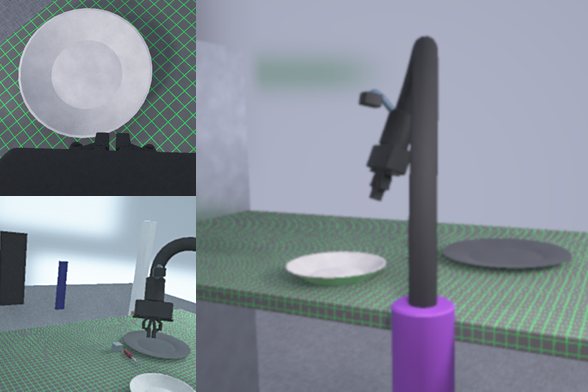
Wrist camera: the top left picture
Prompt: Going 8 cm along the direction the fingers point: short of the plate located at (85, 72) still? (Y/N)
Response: Y

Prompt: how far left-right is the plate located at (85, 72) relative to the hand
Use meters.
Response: 0.040 m to the left

